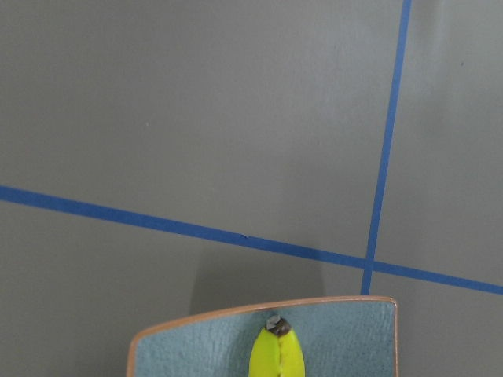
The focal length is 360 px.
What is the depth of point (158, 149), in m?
0.299
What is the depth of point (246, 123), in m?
0.328
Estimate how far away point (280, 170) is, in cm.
33.8
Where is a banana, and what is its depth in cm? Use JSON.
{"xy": [277, 356], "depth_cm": 24.9}
